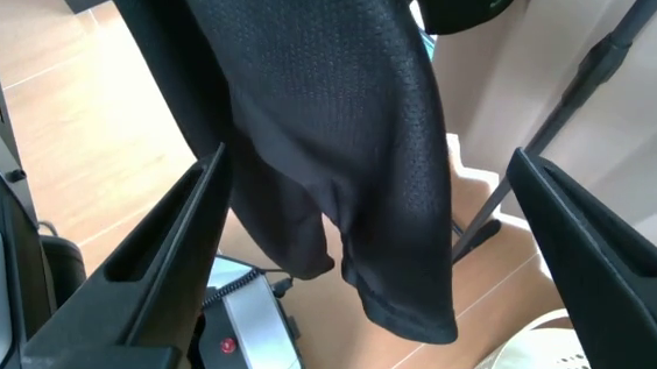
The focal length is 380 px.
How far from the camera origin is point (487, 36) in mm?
812

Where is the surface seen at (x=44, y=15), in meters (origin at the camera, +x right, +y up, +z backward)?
(-1.220, 0.729, -1.640)

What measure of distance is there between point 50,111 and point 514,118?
1.575 metres

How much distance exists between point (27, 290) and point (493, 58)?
35.42 inches

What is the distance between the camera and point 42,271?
323 millimetres

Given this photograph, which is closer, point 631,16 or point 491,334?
point 631,16

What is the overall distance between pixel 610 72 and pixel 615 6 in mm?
292

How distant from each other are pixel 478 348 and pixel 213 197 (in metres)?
1.038

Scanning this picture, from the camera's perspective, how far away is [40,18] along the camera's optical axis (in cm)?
163.2

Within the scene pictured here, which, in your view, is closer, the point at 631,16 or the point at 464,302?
the point at 631,16

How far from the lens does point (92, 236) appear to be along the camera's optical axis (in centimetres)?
118.5

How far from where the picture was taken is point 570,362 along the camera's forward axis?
841 millimetres

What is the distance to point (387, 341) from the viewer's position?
1.012 metres

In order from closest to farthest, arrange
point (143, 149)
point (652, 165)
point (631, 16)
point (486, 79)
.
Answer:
point (631, 16), point (652, 165), point (486, 79), point (143, 149)

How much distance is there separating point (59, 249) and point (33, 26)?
1.716m

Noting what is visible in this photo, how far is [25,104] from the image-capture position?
142.5cm

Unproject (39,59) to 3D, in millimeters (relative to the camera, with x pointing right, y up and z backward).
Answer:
(-1154, 499, -1524)

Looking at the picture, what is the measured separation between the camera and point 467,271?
1.055 metres

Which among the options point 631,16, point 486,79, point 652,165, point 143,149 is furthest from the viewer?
point 143,149

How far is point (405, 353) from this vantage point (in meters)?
0.995

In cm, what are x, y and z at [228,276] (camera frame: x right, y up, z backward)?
(-22.2, -20.7, -85.9)

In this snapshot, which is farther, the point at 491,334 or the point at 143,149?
the point at 143,149

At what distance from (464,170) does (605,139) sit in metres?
0.491
